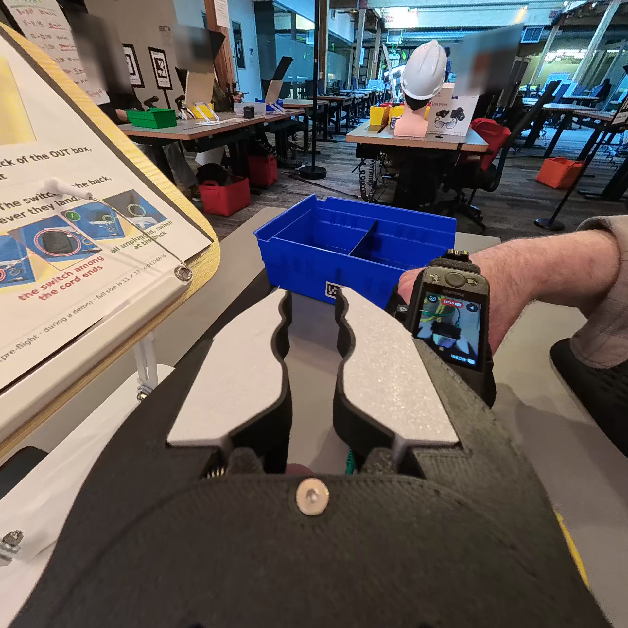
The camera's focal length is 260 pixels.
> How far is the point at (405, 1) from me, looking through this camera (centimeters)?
Looks like 498.0 centimeters.
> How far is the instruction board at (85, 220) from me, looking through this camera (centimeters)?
Looks like 17.1 centimeters.
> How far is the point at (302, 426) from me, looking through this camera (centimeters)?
Looks like 28.6 centimeters.
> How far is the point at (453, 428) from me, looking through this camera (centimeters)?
Looks like 6.5 centimeters.
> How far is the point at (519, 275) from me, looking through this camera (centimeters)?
Looks like 21.2 centimeters.
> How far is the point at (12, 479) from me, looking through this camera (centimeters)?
Looks like 24.5 centimeters.
